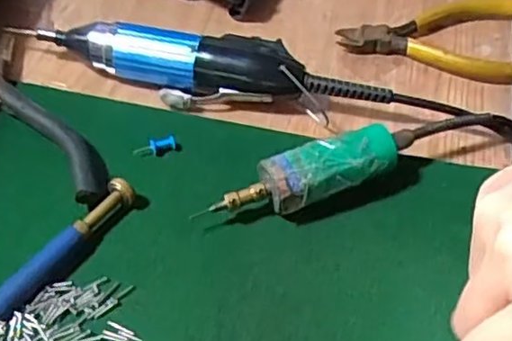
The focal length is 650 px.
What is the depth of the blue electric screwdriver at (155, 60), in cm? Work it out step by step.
Edges: (8, 32), (301, 64)
Real size parallel to the image plane ≈ 17.0 cm
Apparent size = √((301 − 8)² + (64 − 32)²) = 295 px
Depth = focal length × real size ÷ apparent size = 650 × 17.0 ÷ 295 = 37.5 cm
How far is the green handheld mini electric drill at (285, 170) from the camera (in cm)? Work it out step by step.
Edges: (193, 215), (394, 141)
Real size parallel to the image plane ≈ 10.4 cm
Apparent size = √((394 − 193)² + (215 − 141)²) = 214 px
Depth = focal length × real size ÷ apparent size = 650 × 10.4 ÷ 214 = 31.6 cm
